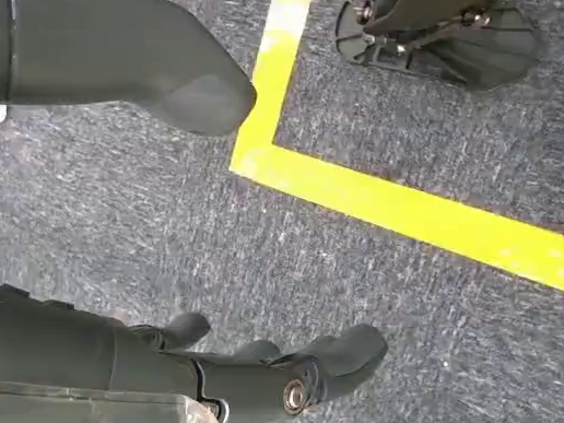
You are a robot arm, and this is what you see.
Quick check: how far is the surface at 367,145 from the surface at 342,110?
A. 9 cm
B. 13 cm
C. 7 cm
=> C
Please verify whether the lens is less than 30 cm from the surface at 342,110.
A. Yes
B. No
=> B
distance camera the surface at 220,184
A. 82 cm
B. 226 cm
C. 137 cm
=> A
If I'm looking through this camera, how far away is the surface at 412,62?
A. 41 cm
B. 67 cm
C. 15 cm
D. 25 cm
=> B
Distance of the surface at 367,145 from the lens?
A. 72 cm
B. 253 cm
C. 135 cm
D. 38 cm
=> A
